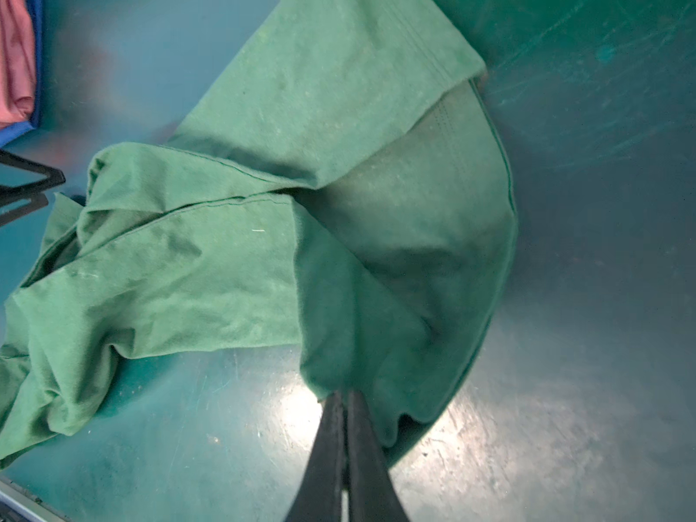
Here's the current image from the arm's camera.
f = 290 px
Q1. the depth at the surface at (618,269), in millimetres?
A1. 140 mm

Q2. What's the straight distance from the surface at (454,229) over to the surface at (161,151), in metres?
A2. 0.22 m

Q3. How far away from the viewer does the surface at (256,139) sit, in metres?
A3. 0.22 m

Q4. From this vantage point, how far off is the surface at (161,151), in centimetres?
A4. 22 cm

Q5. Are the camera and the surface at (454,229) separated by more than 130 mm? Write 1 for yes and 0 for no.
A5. 1

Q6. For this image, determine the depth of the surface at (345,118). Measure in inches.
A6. 7 in

